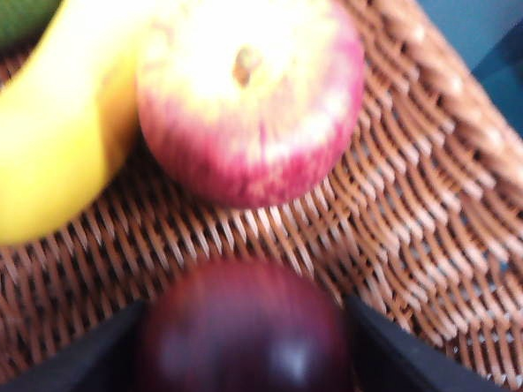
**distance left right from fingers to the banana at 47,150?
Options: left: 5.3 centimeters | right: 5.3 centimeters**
left: 5.3 centimeters

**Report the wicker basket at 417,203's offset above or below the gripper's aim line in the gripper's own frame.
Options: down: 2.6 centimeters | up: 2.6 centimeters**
up: 2.6 centimeters

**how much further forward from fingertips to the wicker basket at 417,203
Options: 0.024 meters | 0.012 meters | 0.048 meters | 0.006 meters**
0.024 meters

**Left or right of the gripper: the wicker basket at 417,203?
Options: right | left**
right

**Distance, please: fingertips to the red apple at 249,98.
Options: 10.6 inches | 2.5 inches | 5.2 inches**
2.5 inches

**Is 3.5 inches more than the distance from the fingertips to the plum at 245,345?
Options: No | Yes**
Yes

